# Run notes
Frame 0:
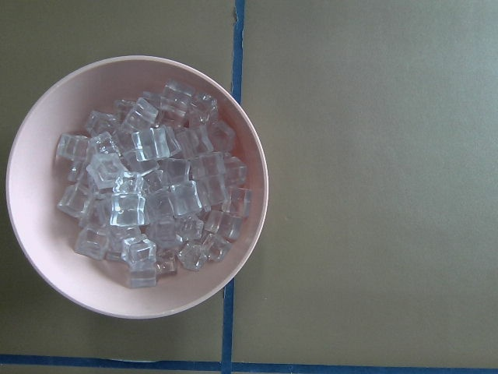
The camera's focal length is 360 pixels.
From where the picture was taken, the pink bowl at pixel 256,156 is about 0.285m away.
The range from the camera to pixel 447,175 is 0.374m.
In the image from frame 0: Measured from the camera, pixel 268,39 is 0.371m away.
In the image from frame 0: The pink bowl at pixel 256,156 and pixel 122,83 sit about 0.132m from each other.
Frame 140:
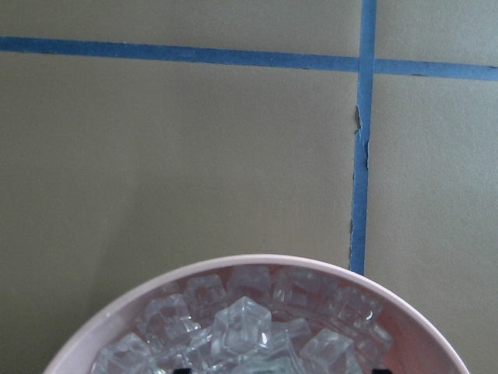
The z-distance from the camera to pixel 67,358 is 0.142m.
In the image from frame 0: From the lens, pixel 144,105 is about 0.303m away.
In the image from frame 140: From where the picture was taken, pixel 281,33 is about 0.245m away.
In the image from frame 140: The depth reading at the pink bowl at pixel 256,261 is 0.144m.
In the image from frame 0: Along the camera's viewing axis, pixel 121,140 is 0.316m out.
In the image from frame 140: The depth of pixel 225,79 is 0.243m.
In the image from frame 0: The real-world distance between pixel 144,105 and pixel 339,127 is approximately 0.195m.
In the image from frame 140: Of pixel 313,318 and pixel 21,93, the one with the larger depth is pixel 21,93.
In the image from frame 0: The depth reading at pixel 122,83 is 0.307m.
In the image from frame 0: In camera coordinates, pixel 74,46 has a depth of 0.371m.
